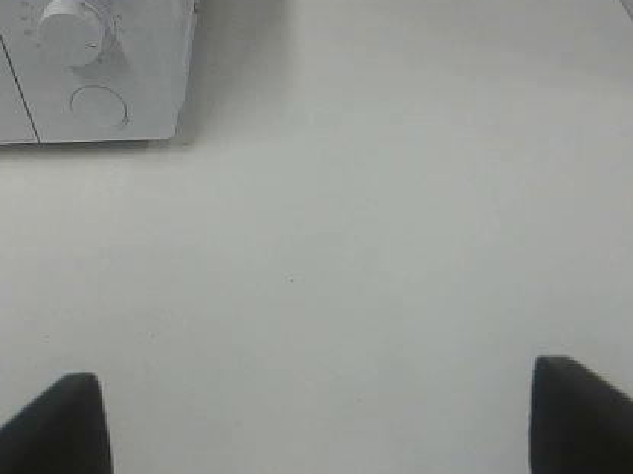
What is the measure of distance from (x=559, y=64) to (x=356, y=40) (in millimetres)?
154

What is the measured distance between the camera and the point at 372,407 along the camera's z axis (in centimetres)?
38.5

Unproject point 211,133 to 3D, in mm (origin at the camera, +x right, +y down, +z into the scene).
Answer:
(-72, -71, 517)

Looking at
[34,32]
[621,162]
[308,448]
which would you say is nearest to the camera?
[308,448]

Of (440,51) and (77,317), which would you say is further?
(440,51)

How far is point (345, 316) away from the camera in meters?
0.420

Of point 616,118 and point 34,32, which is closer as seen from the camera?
point 34,32

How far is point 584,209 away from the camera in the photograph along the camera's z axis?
47.5 cm

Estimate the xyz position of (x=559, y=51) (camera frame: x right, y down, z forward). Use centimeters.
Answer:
(18.5, -14.2, 58.6)

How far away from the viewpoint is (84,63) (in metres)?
0.434

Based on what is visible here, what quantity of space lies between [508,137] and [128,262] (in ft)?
0.867

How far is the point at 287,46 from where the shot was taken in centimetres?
58.6

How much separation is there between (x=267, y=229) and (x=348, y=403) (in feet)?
0.406

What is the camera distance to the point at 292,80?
558mm

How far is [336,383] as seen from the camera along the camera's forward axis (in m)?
0.393

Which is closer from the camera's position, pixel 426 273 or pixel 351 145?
pixel 426 273

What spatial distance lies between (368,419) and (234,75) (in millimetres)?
290

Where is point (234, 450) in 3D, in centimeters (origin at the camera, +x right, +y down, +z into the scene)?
(-3.9, 10.2, 36.8)

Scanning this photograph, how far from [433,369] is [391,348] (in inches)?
0.98

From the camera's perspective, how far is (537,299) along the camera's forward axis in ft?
1.407

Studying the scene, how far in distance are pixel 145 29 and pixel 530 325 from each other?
272 millimetres

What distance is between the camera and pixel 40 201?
1.545ft

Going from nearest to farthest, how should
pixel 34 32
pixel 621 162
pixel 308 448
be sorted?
pixel 308 448 → pixel 34 32 → pixel 621 162
